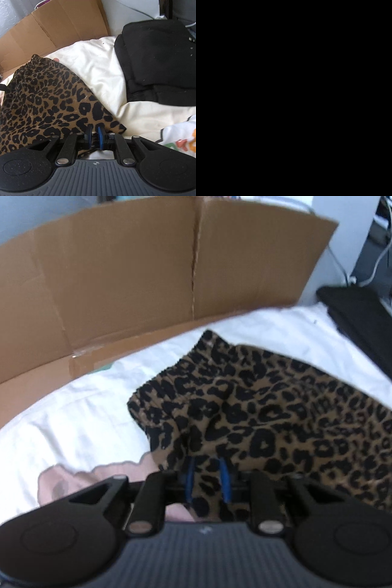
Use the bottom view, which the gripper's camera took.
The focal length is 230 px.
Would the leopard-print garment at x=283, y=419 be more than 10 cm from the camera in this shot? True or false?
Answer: True.
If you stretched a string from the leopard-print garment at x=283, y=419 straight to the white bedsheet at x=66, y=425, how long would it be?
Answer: 24.6 cm.
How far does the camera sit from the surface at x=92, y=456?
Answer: 21.4 cm.
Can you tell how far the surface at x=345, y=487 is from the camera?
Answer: 19.4 cm.
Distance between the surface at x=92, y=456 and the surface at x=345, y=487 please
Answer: 28.4 cm.
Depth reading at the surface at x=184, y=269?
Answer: 28.2 cm.
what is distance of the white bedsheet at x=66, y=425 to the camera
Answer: 23.4 cm.
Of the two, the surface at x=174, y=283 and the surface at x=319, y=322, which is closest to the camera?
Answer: The surface at x=174, y=283.
